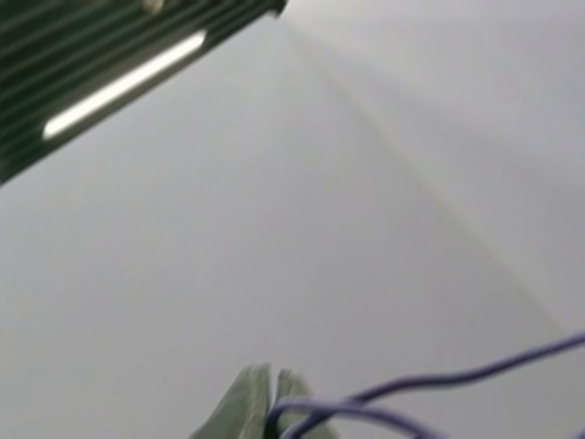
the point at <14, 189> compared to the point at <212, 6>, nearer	the point at <14, 189>
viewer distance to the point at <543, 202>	95 cm
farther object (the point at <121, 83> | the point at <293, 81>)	the point at <121, 83>
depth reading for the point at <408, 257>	100 cm
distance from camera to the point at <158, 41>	411 cm
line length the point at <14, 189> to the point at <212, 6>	369 cm
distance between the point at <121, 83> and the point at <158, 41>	32 cm
